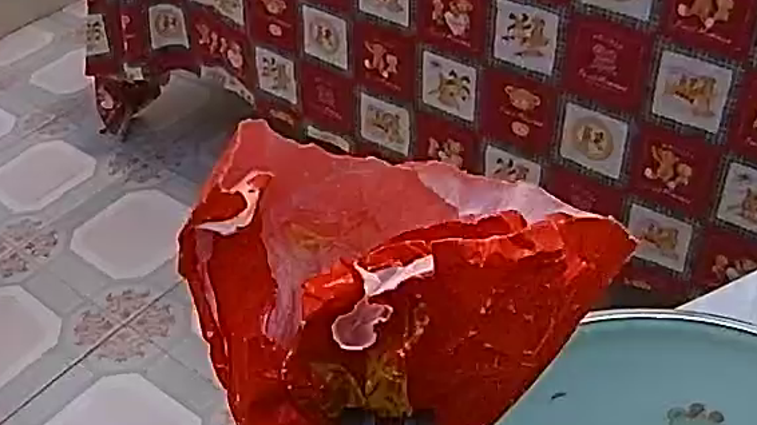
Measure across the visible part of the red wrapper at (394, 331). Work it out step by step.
True span: about 5.5 cm
Edge pixels: (185, 279), (543, 369)
Span in the image = sqrt((543 - 185)^2 + (369 - 279)^2) = 369 px
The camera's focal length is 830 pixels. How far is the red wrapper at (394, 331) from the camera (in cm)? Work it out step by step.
Distance = focal length * true span / span in the image = 830 * 5.5 / 369 = 12.4 cm
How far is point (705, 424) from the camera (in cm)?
31.6
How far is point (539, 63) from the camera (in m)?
0.883
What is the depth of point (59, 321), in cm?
115.9
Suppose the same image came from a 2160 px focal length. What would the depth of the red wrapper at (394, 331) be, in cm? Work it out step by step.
Distance = focal length * true span / span in the image = 2160 * 5.5 / 369 = 32.2 cm
